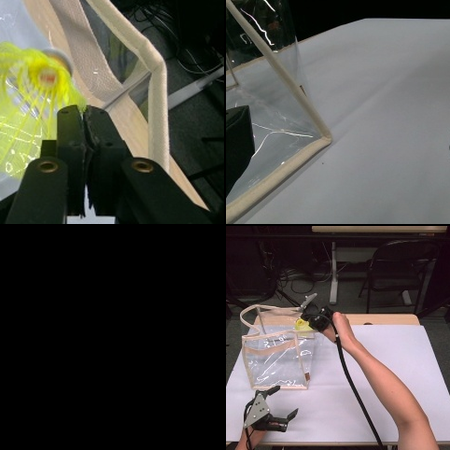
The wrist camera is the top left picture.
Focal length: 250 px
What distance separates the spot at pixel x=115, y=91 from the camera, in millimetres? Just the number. 168
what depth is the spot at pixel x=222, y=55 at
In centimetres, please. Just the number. 172.6
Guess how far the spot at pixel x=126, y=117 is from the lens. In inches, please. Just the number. 16.3
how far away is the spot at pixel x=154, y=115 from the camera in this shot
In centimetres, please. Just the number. 12.6
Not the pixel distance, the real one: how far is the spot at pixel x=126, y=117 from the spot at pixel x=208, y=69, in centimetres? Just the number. 144.7
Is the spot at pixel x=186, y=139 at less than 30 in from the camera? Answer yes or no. No.
